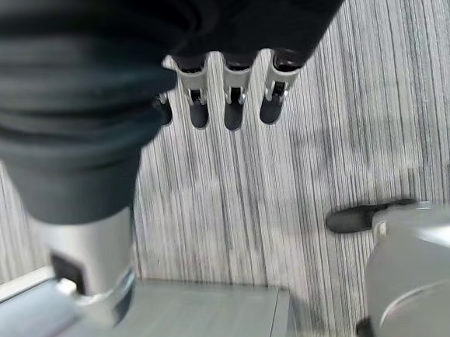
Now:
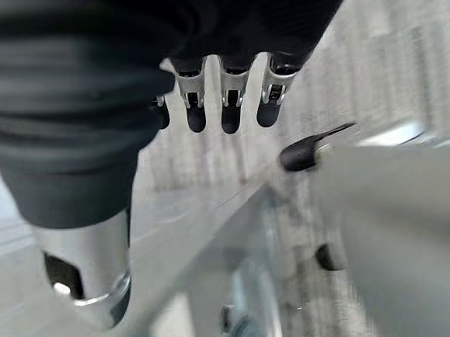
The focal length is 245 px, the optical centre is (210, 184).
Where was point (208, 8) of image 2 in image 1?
on the gripper
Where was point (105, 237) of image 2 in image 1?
on the gripper
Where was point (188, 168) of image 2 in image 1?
[212, 267]
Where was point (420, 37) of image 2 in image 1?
[448, 168]
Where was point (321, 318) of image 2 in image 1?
out of view
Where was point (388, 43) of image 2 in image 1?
[415, 171]
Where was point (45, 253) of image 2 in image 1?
on the gripper
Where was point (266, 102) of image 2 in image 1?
on the gripper
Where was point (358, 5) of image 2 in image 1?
[384, 131]
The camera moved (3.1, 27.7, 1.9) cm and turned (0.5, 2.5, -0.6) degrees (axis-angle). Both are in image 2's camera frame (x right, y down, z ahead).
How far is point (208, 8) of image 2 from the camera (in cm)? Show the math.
Same point in image 1: it moves with the camera, so can't triangulate
Depth: about 6.2 cm
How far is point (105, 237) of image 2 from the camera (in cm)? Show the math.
Same point in image 1: it moves with the camera, so can't triangulate
Depth: about 6.3 cm
